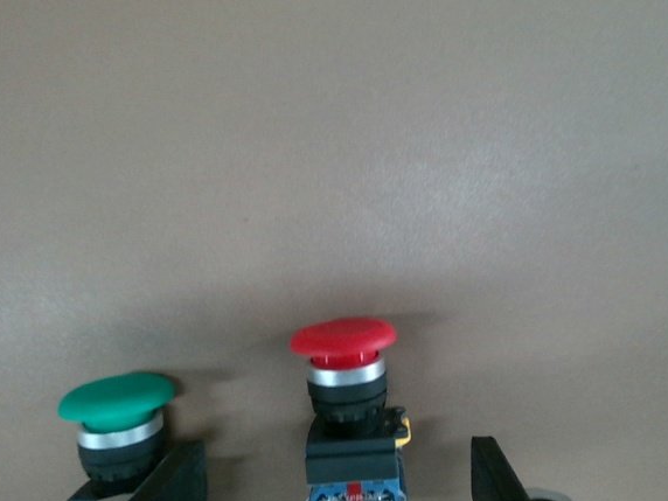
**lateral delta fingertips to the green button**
Left by 8.3 centimeters.

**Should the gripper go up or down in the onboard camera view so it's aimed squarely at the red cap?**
Up.

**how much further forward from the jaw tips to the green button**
0.5 centimeters.

